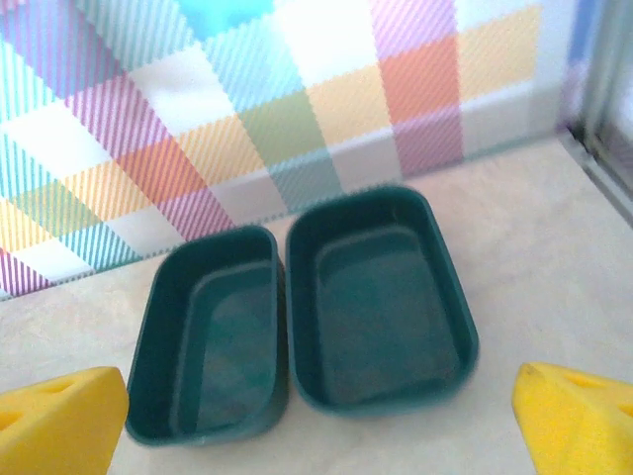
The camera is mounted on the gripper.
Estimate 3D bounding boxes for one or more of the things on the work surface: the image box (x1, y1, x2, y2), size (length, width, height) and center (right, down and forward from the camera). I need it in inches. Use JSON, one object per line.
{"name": "dark green plastic tray", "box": [286, 187, 479, 415], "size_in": [9.4, 6.4, 2.5], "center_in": [2.3, 2.5, 16.0]}

